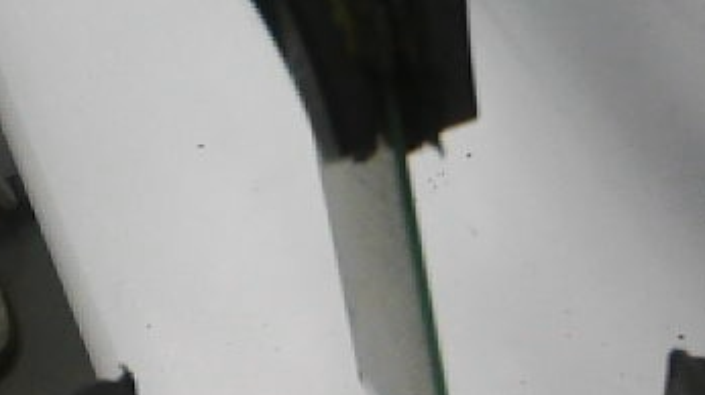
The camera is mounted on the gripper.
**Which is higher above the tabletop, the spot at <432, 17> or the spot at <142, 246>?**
The spot at <432, 17> is higher.

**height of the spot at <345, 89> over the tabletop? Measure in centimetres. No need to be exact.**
Its height is 21 centimetres.

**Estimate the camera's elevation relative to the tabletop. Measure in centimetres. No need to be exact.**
The camera is at 30 centimetres.

